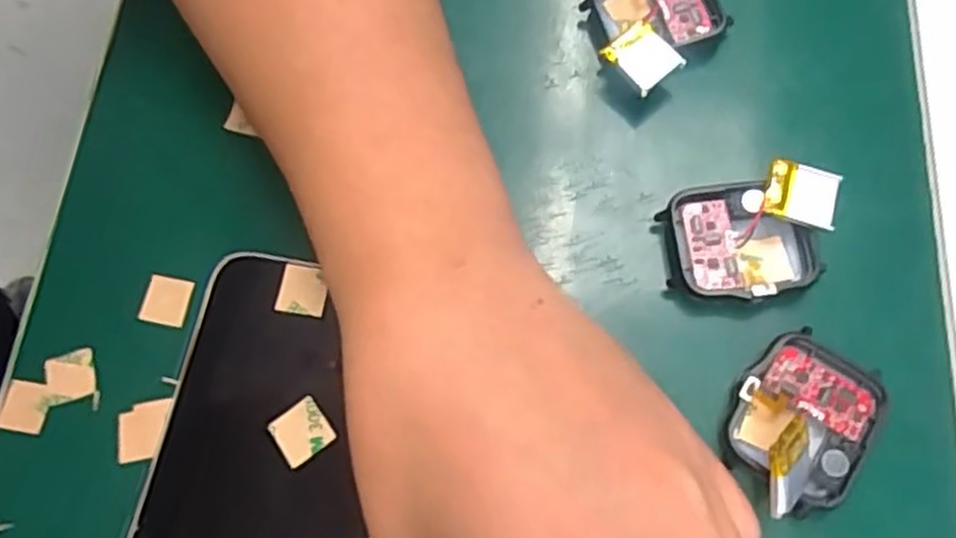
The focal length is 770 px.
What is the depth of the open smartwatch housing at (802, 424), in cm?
22.5
